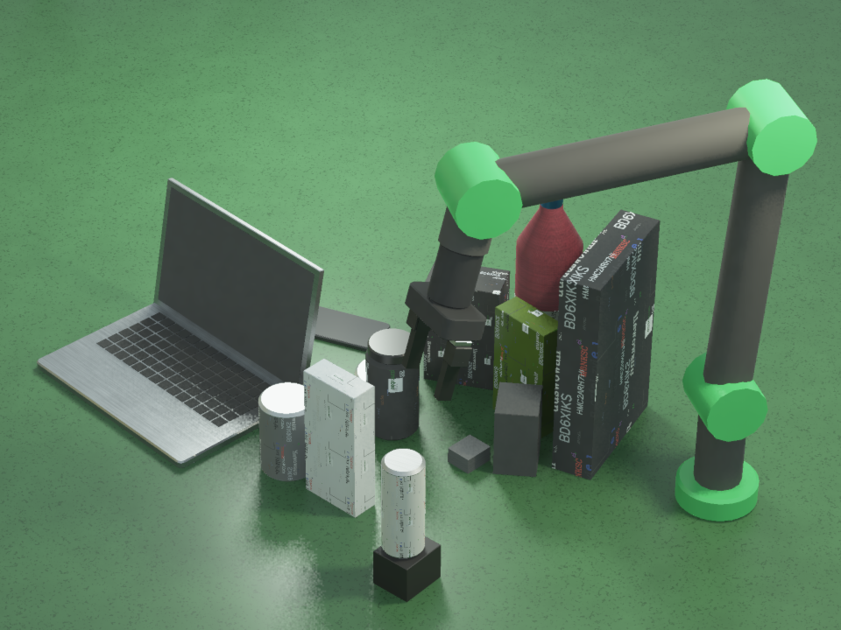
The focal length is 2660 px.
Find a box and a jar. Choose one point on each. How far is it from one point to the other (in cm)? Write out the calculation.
Box: pixel (407, 570), depth ≈ 321.2 cm
Jar: pixel (392, 385), depth ≈ 345.0 cm
Difference across the image ≈ 21.9 cm
Depth difference = 345.0 − 321.2 = 23.8 cm
Distance = √(difference across the image² + depth difference²) = √(21.9² + 23.8²) = 32.3 cm
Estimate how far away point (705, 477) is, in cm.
336.4
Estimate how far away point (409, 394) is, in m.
3.469
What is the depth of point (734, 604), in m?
3.241
